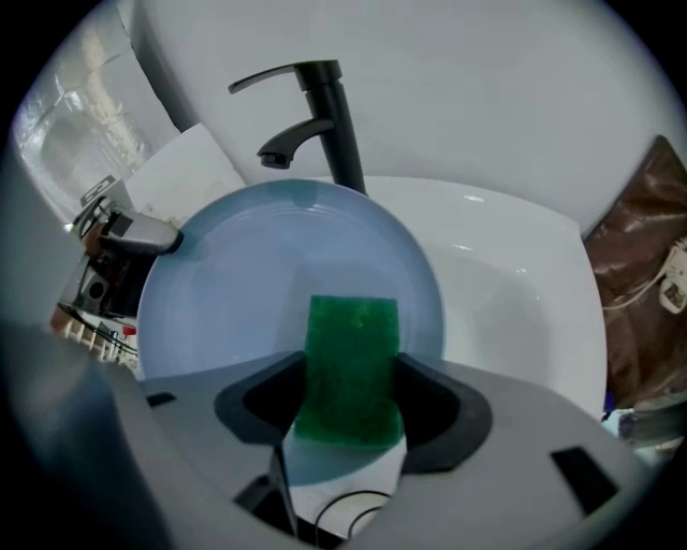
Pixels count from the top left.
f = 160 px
closest to cam between the point at (405,198) and the green scrubber at (353,345)?

The green scrubber at (353,345).

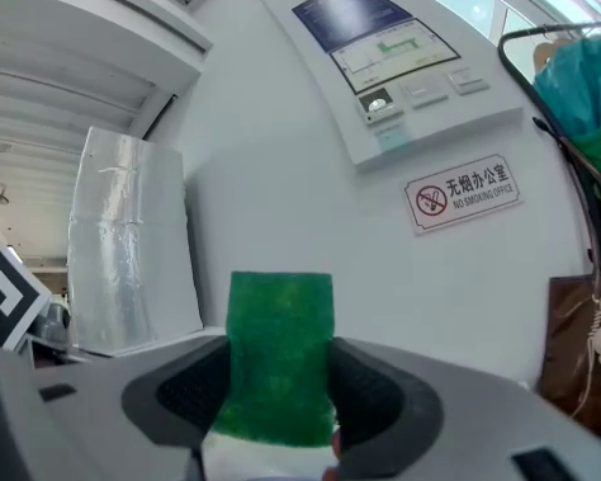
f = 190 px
closest to cam between the point at (180,376) and the green scrubber at (278,358)?

The point at (180,376).

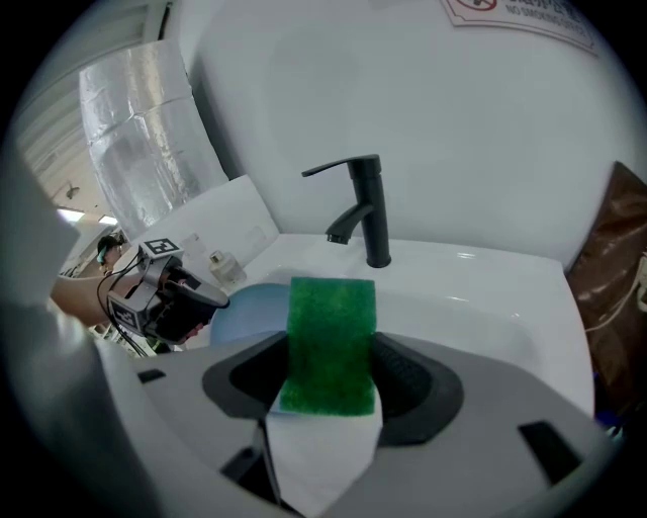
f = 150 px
closest to cam between the point at (382,142) and the green scrubber at (331,303)?

The green scrubber at (331,303).

